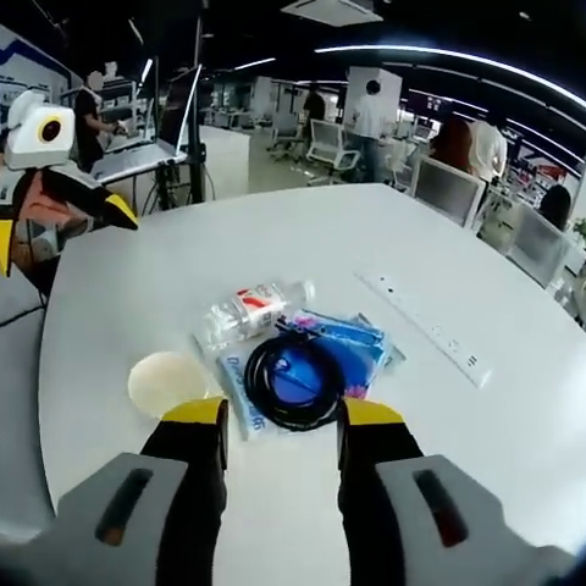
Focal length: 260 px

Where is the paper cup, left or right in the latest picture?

left

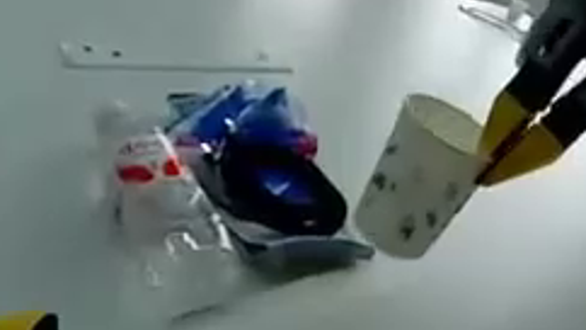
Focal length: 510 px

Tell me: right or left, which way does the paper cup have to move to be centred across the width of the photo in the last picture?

left

